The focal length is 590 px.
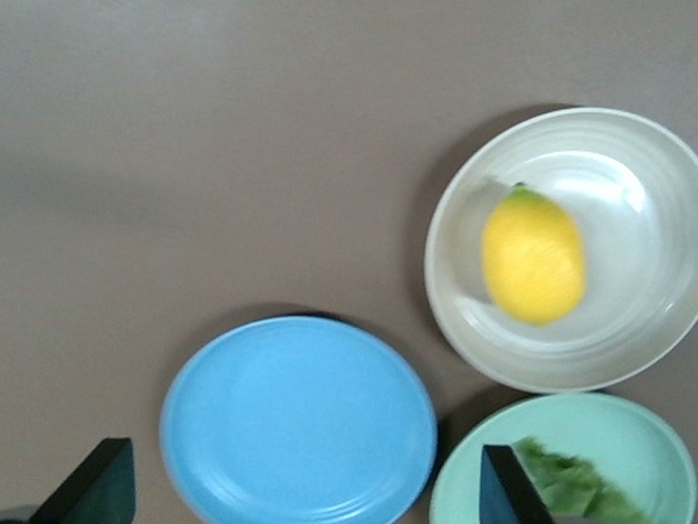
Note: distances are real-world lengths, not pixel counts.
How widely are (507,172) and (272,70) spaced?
0.17 meters

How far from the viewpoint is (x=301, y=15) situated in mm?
372

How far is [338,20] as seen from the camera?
372 millimetres

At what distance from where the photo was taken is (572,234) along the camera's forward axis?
1.171ft

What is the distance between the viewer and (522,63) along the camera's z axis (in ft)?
1.24

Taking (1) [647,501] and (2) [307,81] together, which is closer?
(2) [307,81]

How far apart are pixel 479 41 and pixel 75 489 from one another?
1.136 feet

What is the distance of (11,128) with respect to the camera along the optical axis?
1.282 feet

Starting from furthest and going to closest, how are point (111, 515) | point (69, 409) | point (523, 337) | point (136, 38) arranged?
point (69, 409) → point (523, 337) → point (136, 38) → point (111, 515)

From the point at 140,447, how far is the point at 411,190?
289 millimetres

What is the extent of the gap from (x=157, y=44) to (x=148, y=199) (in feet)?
0.34

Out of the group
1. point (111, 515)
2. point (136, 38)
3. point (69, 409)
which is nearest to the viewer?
point (111, 515)

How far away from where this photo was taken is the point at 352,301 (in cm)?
42.6

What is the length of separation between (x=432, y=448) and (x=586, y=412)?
0.12 m

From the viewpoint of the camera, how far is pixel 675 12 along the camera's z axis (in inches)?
14.56

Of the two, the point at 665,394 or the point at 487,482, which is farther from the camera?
the point at 665,394

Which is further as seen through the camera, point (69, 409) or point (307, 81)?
point (69, 409)

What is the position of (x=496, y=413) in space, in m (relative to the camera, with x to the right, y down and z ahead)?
(0.105, 0.109, 0.423)

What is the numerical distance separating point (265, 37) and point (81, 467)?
1.016 ft

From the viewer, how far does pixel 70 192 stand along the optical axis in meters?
0.40

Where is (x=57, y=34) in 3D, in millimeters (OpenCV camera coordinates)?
(-189, -148, 374)

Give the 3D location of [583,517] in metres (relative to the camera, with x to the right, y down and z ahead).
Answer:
(0.179, 0.195, 0.453)

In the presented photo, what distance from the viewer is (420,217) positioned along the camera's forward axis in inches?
16.12
